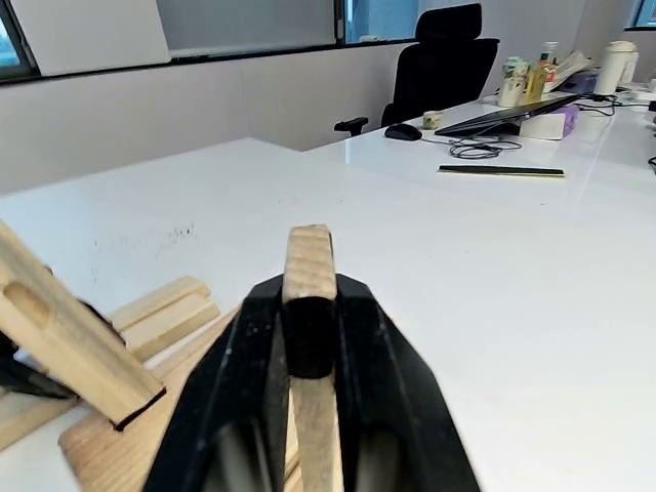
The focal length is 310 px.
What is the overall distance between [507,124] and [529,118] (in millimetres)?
60

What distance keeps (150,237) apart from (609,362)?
0.562 meters

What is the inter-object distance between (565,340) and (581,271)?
125 millimetres

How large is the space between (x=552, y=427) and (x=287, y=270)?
0.815ft

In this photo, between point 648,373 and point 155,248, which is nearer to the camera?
point 648,373

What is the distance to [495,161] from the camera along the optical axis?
2.166ft

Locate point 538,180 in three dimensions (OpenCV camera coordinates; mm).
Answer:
(396, -151, 567)

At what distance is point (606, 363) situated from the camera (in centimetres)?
25.8

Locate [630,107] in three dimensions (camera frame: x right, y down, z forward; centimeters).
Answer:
(101.1, -51.2, 99.6)

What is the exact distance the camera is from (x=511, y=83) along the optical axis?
3.222 ft

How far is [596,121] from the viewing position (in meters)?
0.874

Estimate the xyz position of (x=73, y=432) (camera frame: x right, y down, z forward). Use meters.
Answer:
(-0.166, 0.113, 0.207)

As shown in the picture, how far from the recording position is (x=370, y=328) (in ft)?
0.228

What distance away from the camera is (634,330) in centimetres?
28.3

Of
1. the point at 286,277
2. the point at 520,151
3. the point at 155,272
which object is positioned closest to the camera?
the point at 286,277

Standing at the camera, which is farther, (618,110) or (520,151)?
(618,110)

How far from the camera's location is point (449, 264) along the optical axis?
0.380 m

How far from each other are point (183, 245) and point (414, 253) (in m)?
0.324

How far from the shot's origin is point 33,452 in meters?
0.221

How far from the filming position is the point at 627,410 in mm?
225

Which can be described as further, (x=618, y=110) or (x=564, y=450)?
(x=618, y=110)

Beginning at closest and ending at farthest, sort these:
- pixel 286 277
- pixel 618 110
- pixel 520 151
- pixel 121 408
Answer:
pixel 286 277 → pixel 121 408 → pixel 520 151 → pixel 618 110

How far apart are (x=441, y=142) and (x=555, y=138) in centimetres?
26.4
